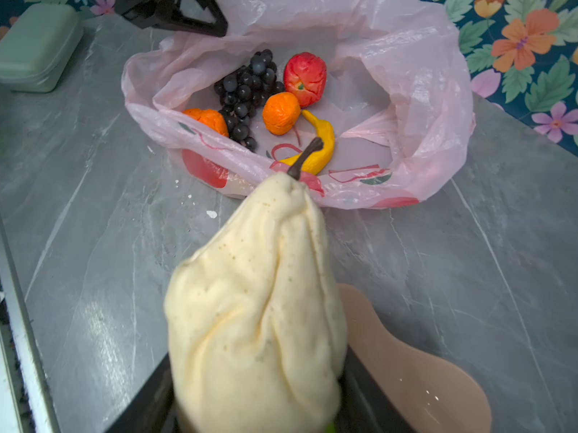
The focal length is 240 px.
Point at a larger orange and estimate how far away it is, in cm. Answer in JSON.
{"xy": [283, 110], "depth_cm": 31.8}
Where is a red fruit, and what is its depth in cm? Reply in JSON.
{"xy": [307, 69], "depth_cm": 33.8}
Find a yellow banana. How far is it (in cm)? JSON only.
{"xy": [314, 164], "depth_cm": 30.3}
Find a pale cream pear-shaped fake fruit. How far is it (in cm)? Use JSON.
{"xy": [254, 304], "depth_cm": 6.5}
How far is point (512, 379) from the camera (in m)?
0.225
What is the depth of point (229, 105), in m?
0.340
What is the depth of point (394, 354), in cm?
18.8
